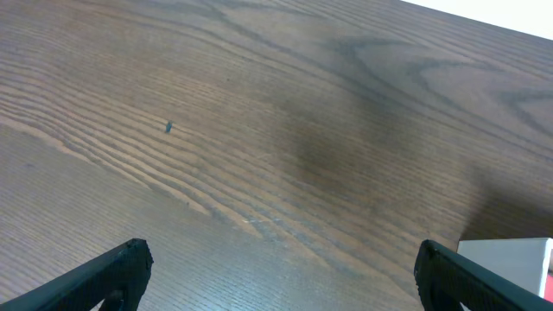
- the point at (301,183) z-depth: 30 centimeters
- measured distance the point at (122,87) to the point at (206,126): 13 centimeters
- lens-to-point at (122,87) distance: 35 centimeters
